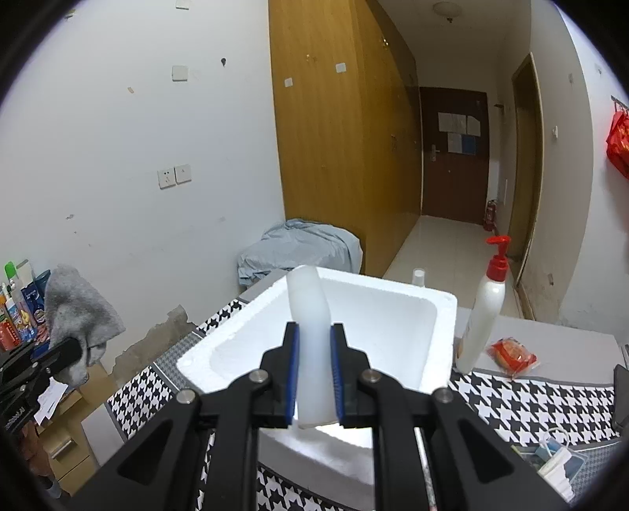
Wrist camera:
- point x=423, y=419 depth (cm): 6.2
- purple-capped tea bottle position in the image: no purple-capped tea bottle in this image
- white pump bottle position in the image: x=485, y=310
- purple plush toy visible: NO
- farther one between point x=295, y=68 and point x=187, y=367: point x=295, y=68
